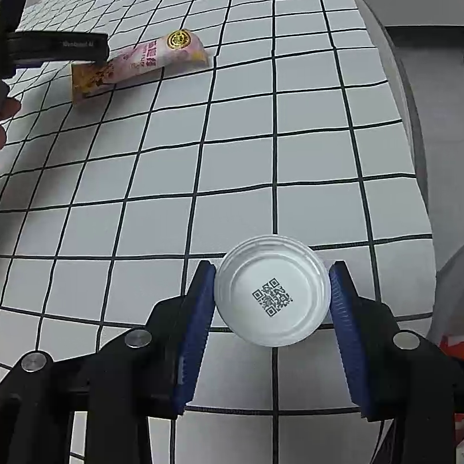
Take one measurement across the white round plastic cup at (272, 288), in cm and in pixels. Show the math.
Real span ≈ 4.1 cm
Edge pixels: (272, 235), (272, 346)
Apparent span = 346 − 235 = 111 px
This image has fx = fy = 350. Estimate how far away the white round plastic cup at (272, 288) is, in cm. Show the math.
Depth = focal length × real span ÷ apparent span = 350 × 4.1 ÷ 111 = 12.9 cm
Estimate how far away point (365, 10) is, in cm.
28.7
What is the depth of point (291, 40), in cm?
26.7
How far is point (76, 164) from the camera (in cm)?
23.2
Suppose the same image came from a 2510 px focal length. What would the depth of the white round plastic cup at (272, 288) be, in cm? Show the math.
Depth = focal length × real span ÷ apparent span = 2510 × 4.1 ÷ 111 = 92.7 cm
